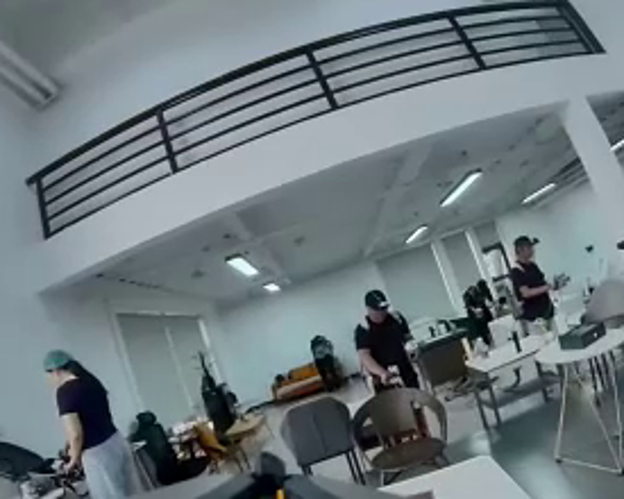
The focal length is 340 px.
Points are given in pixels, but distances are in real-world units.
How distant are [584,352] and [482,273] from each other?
4330 mm

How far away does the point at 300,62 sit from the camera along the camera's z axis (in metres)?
3.20

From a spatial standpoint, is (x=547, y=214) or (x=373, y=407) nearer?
(x=373, y=407)

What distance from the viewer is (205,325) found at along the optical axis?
5.66 m

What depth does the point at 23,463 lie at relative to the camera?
162.8 centimetres

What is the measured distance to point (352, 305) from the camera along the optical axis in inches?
219.52

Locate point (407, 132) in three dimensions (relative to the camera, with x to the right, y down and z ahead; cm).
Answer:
(77.6, -96.3, 279.0)

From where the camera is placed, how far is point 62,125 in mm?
3302

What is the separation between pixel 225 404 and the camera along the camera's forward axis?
4927mm

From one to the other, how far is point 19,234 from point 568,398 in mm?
5259

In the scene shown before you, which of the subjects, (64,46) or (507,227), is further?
(507,227)

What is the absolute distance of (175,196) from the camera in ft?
9.19

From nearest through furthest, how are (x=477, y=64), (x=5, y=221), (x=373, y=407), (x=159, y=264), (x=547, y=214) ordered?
(x=373, y=407) < (x=5, y=221) < (x=477, y=64) < (x=159, y=264) < (x=547, y=214)

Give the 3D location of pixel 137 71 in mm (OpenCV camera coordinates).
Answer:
(-1814, -1986, 3329)

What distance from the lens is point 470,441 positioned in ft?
7.96

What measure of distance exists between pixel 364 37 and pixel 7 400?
450.3 cm

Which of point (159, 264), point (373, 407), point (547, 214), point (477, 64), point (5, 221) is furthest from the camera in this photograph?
point (547, 214)

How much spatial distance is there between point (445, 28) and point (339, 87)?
4.452ft

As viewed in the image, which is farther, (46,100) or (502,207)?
(502,207)

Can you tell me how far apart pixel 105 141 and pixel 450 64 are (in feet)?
11.34

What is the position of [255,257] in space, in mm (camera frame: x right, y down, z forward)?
(-790, 100, 4762)

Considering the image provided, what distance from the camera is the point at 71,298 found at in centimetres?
319.8

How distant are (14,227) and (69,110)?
1.52 meters
